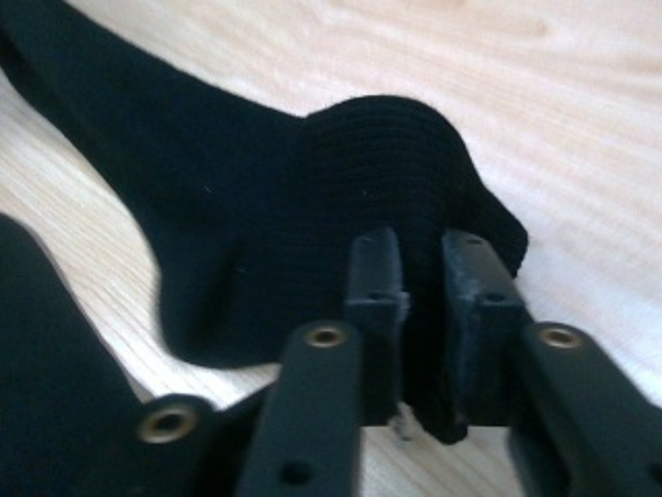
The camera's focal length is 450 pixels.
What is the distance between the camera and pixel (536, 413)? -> About 6.2cm from the camera.
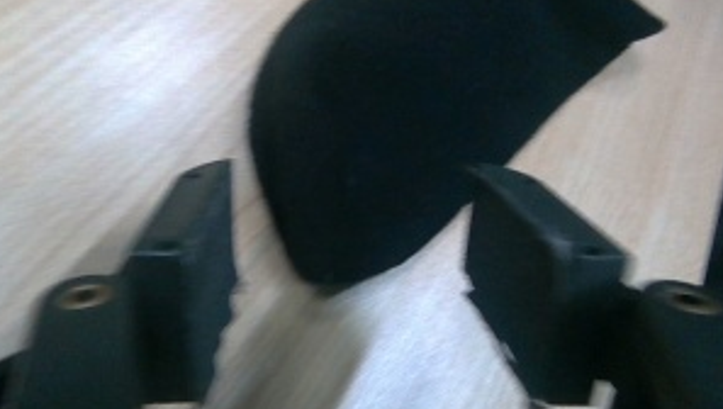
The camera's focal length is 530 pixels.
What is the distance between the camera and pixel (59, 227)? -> About 10.7cm from the camera.
